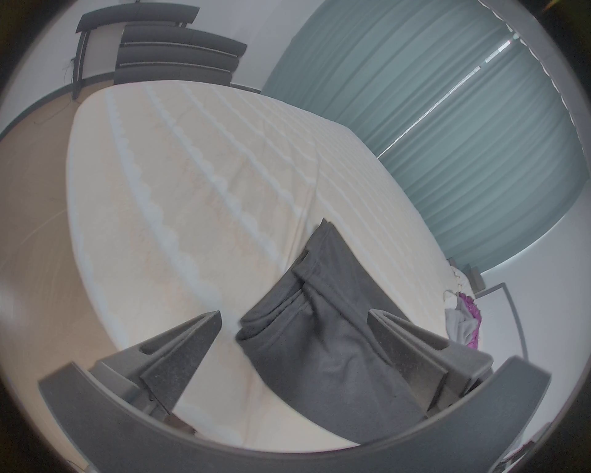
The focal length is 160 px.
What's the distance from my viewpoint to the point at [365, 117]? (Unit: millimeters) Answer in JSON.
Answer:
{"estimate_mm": 1199}
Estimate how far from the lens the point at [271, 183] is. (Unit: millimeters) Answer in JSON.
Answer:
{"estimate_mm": 216}
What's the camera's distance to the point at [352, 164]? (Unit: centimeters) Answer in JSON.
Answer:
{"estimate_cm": 50.1}
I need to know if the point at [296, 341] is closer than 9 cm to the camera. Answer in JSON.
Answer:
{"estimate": false}
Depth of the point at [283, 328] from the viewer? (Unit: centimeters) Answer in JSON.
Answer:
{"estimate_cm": 11.9}
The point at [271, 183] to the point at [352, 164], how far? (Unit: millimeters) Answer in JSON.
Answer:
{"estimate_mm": 406}
